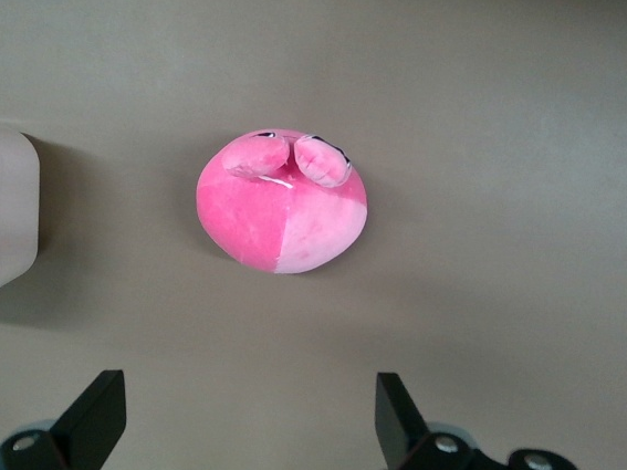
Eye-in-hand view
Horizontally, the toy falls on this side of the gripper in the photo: right
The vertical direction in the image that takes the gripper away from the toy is down.
